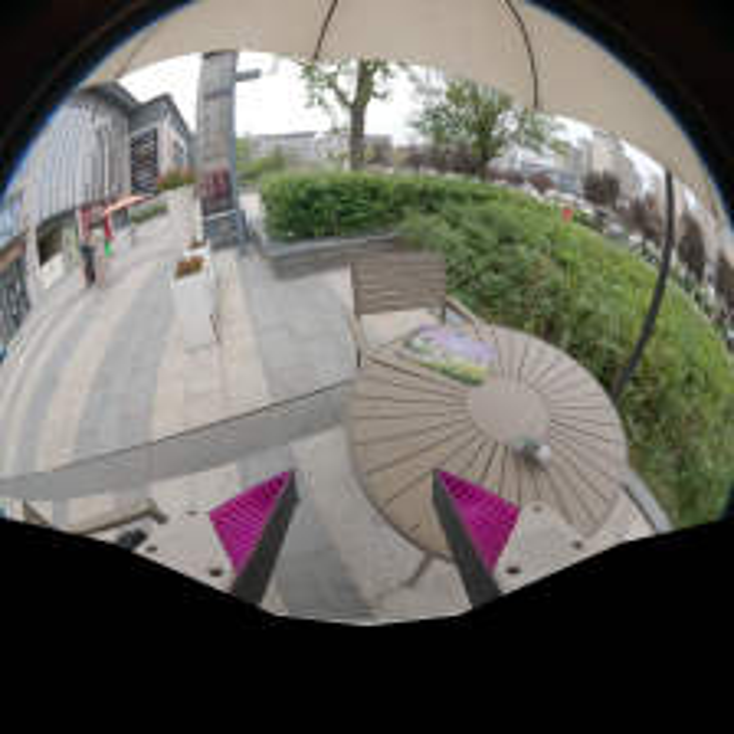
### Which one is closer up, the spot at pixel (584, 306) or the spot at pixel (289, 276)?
The spot at pixel (584, 306) is closer.

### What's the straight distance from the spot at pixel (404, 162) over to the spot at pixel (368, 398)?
Estimated: 6.28 metres.

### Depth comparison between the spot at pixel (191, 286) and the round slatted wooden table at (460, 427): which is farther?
It's the spot at pixel (191, 286).

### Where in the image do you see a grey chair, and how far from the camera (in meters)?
(401, 283), 1.40 metres

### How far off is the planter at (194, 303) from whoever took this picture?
I'd say 2.01 metres.

